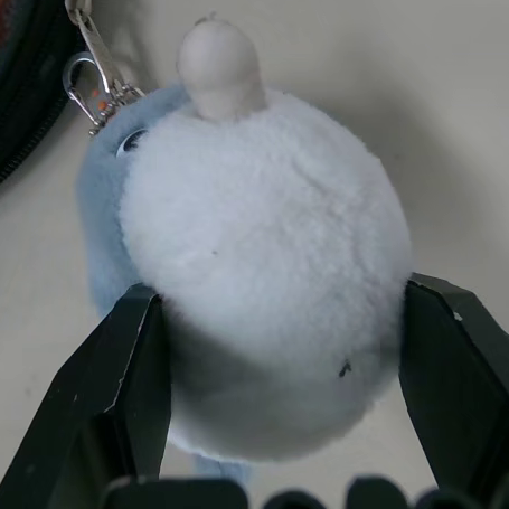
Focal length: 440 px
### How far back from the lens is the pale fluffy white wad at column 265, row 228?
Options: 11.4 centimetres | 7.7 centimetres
7.7 centimetres

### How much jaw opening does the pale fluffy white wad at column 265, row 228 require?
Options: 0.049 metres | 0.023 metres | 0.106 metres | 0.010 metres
0.049 metres

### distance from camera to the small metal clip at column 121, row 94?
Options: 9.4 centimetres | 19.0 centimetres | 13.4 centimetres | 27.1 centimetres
13.4 centimetres

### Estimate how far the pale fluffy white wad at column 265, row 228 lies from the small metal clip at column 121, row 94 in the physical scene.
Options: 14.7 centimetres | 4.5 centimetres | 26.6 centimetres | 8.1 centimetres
8.1 centimetres

